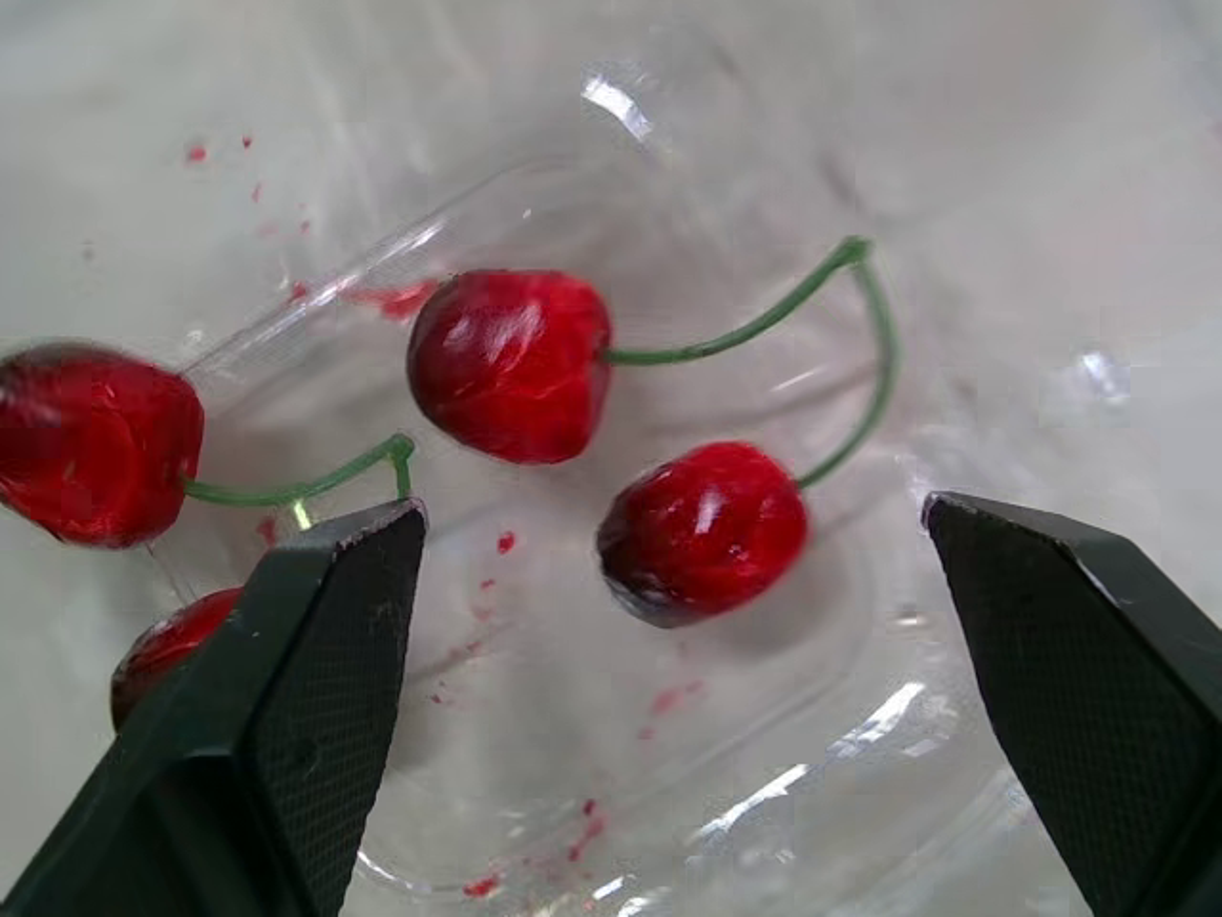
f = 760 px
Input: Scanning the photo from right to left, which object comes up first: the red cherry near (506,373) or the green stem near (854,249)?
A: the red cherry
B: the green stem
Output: B
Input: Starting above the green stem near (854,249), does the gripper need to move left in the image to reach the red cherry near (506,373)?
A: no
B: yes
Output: B
